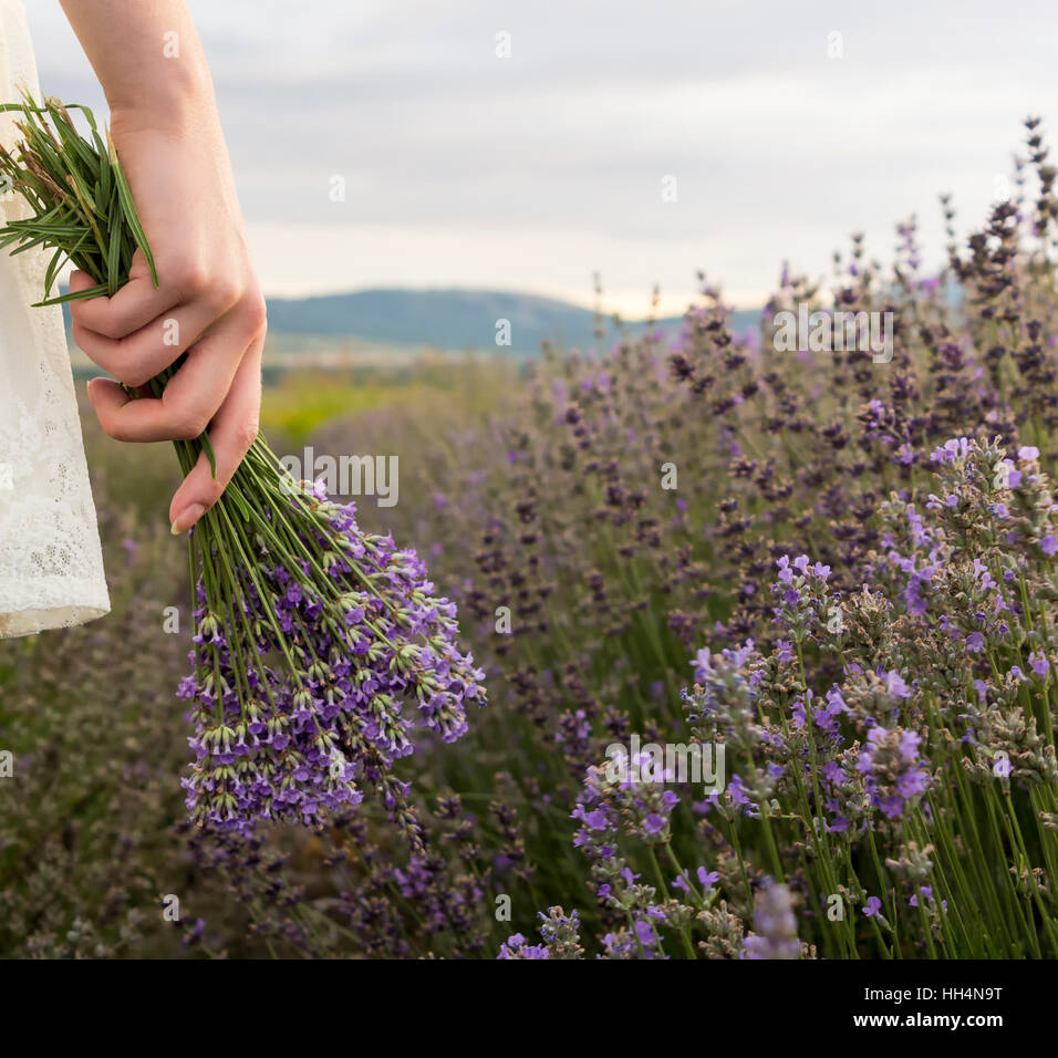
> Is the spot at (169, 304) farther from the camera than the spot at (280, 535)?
No.
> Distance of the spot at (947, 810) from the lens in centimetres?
76.9 cm.
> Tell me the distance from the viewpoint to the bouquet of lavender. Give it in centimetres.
79.3 cm.
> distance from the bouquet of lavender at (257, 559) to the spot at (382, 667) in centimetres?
8.2 cm.
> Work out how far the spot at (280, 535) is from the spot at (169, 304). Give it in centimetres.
14.9 cm.
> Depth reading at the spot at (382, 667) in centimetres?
76.0 cm.
